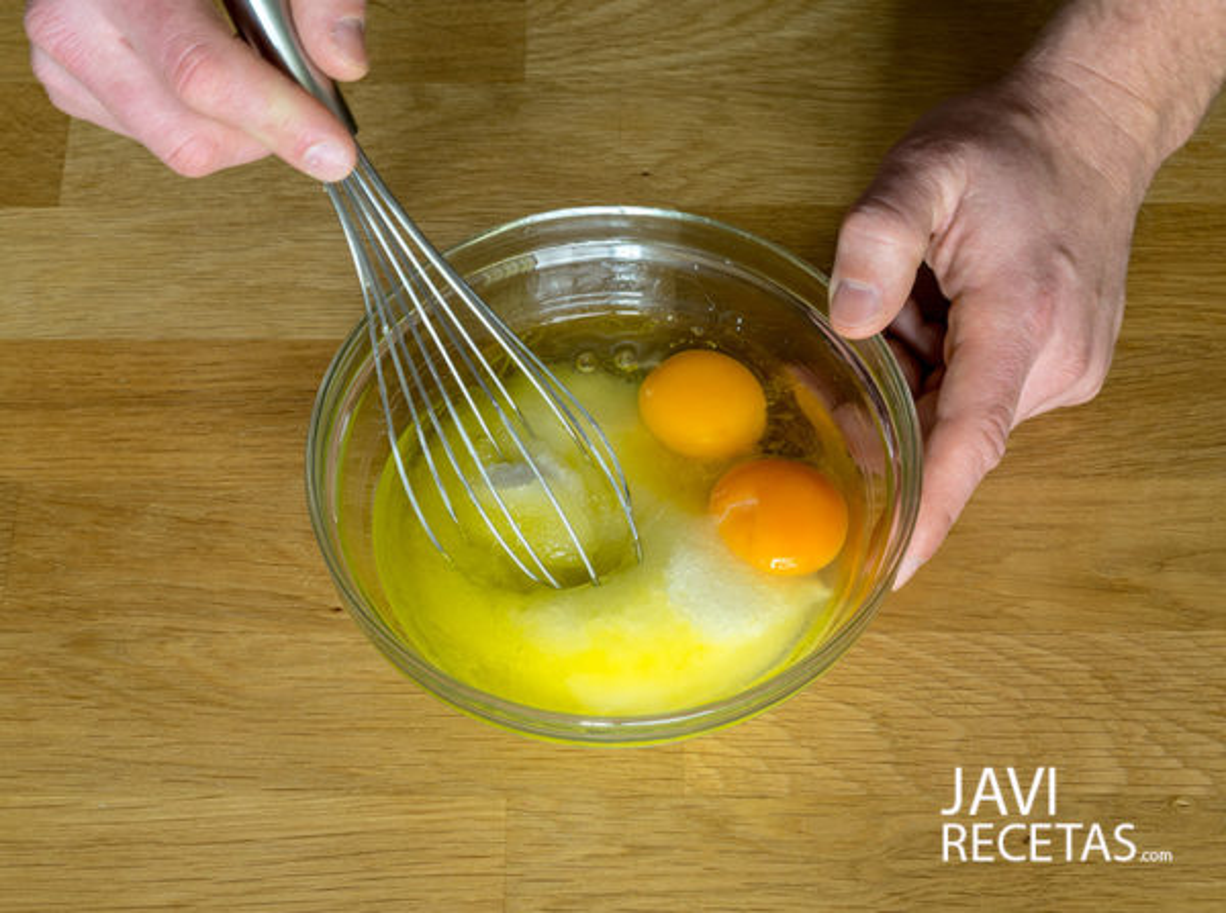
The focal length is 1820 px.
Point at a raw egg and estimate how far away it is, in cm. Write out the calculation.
Location: (779, 515)
Edges: (712, 489), (842, 540)
Size in the image = √((842 − 712)² + (540 − 489)²) = 140 px
True size ≈ 4.1 cm
Distance from the camera = focal length × true size / size in the image = 1820 × 4.1 / 140 = 53.3 cm
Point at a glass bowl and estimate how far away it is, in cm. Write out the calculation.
Location: (669, 305)
Edges: (307, 464), (902, 391)
Size in the image = √((902 − 307)² + (464 − 391)²) = 599 px
True size ≈ 18.7 cm
Distance from the camera = focal length × true size / size in the image = 1820 × 18.7 / 599 = 56.8 cm
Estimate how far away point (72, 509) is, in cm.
56.9
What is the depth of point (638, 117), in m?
0.634
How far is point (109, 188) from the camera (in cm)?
62.6
